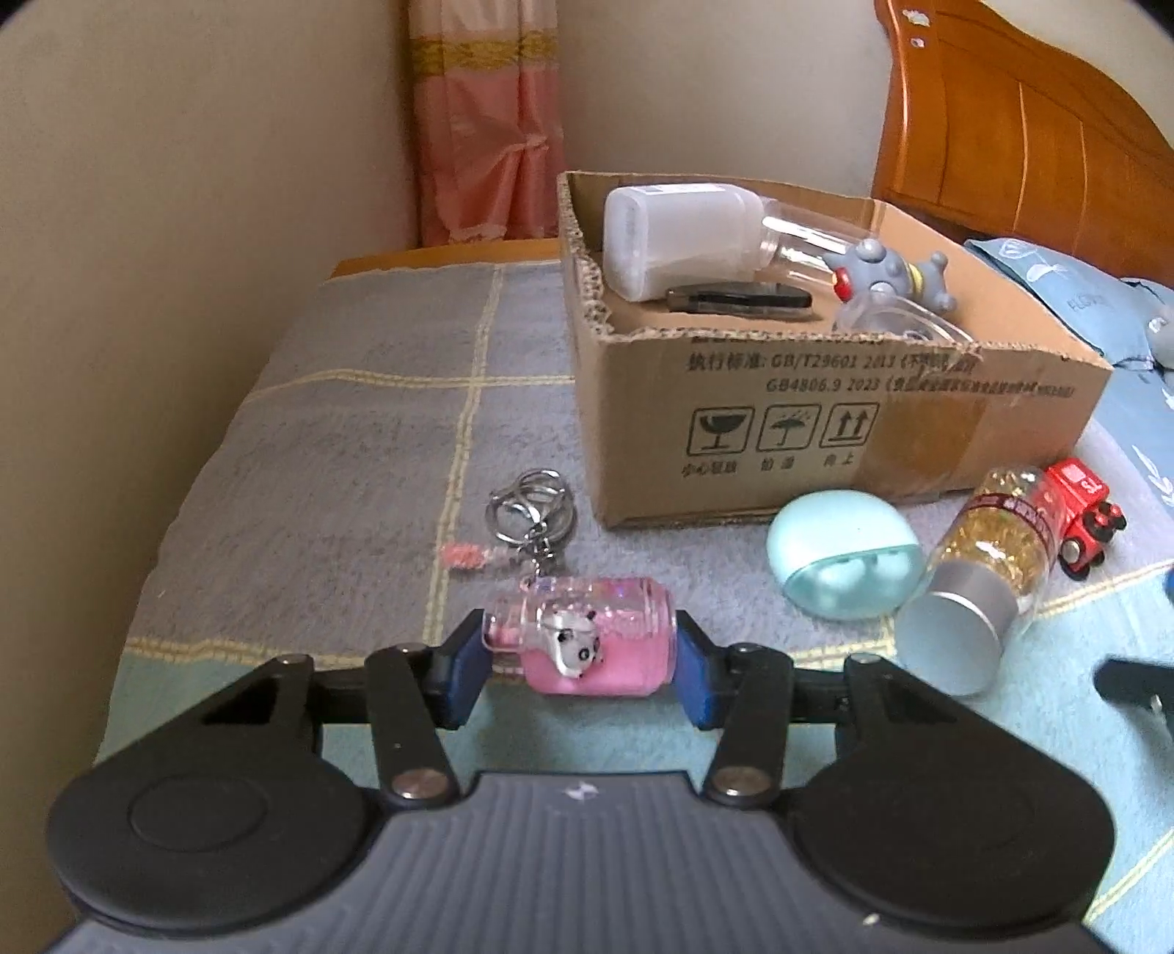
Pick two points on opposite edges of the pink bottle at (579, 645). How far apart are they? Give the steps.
Physical size ≈ 3.1 cm
Endpoints: (579, 577), (579, 694)
Apparent size = 694 - 577 = 117 px
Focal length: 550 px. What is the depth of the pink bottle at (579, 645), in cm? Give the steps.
Depth = focal length × physical size / apparent size = 550 × 3.1 / 117 = 14.6 cm
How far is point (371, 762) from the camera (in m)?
0.133
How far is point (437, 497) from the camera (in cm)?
20.6
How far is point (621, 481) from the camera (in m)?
0.175
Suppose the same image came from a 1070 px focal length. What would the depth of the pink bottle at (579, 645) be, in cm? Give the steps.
Depth = focal length × physical size / apparent size = 1070 × 3.1 / 117 = 28.4 cm
